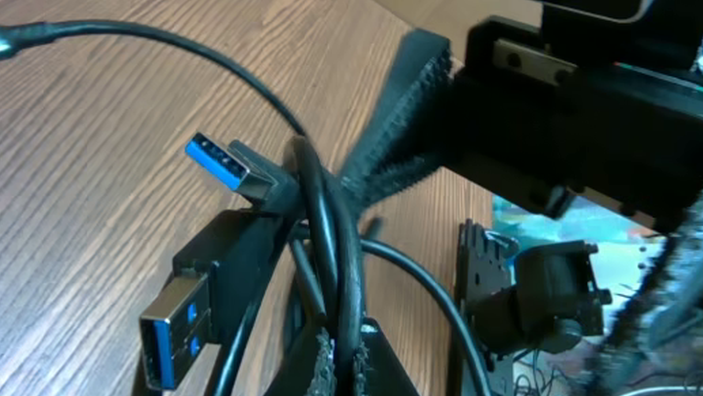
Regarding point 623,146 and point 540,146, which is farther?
point 540,146

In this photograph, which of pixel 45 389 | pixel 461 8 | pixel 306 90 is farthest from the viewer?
pixel 461 8

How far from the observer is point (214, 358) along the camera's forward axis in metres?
0.365

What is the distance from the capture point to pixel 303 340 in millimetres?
80

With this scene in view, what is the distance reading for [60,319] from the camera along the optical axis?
0.324 metres

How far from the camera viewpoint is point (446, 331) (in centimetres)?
50.2

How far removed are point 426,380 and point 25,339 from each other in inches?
13.74

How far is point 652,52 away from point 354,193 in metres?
0.113

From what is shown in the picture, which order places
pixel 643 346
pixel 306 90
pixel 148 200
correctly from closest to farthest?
pixel 643 346
pixel 148 200
pixel 306 90

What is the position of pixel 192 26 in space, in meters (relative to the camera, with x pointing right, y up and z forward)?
(-0.198, 0.213, 0.537)

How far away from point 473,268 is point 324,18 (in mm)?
444

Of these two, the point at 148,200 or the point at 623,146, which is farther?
the point at 148,200

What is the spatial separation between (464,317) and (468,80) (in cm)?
35.5

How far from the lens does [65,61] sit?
0.427m

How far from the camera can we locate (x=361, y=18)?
2.453ft

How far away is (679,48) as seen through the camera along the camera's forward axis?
142 mm

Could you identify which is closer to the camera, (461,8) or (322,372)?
(322,372)

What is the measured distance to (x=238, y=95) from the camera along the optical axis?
0.520 meters

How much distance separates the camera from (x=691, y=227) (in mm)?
111

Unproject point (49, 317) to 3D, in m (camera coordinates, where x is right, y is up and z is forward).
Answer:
(-0.220, -0.087, 0.321)

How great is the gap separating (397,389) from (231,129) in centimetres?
46.0

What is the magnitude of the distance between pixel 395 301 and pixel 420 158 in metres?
0.325

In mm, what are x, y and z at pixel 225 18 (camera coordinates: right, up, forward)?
(-168, 238, 574)
